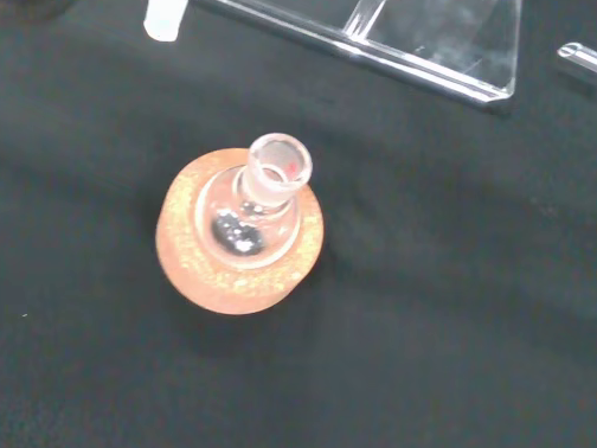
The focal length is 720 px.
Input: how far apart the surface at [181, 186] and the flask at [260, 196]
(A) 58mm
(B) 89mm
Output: A
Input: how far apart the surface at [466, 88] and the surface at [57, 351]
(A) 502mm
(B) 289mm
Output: B
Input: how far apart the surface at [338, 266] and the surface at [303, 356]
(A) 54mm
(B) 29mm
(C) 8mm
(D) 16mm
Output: A
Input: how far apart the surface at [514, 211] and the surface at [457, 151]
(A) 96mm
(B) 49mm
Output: B
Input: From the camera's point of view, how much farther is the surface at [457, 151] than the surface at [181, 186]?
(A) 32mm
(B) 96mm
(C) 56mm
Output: B
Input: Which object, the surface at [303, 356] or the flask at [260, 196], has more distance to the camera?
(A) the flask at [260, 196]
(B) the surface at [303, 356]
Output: B
